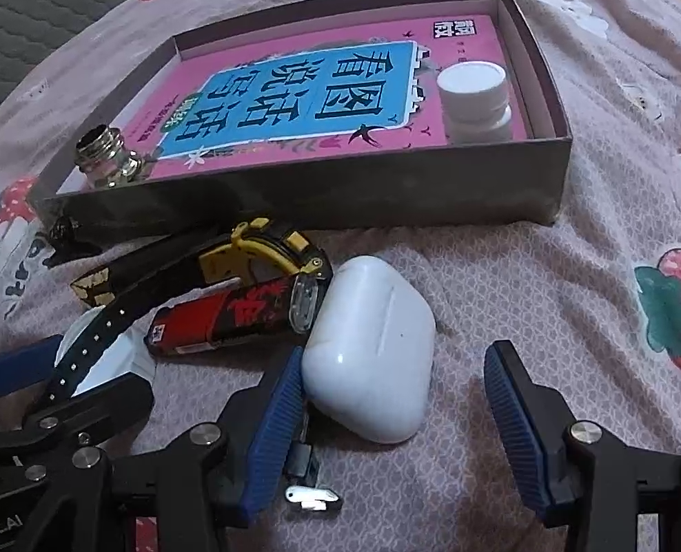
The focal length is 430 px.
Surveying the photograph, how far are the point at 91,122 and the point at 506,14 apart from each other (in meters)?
0.319

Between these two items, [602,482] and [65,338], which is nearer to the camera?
[602,482]

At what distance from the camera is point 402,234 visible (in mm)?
174

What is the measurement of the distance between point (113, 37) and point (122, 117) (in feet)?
1.148

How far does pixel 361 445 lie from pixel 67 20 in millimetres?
961

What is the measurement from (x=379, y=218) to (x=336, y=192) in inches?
0.87

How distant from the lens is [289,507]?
0.394ft

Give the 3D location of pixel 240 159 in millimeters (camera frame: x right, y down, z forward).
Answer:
(-56, -62, 220)

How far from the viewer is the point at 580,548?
1.85 inches

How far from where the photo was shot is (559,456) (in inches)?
2.75

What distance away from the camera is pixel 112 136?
0.229 m

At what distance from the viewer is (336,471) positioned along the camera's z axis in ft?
0.400

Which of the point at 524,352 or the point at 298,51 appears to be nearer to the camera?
the point at 524,352

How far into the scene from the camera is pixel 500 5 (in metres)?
0.256

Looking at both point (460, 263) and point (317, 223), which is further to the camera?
point (317, 223)

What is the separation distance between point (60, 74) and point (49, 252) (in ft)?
1.390

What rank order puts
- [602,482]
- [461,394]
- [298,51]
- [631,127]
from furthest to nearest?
[298,51] > [631,127] > [461,394] > [602,482]

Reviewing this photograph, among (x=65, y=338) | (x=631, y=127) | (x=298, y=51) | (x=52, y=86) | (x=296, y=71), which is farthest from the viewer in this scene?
(x=52, y=86)

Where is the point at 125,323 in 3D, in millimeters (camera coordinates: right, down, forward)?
(-89, 21, 158)

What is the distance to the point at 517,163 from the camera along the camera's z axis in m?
0.138

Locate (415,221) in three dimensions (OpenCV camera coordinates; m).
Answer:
(0.031, -0.022, 0.172)

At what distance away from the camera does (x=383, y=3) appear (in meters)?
0.290

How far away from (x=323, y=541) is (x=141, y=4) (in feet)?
2.668
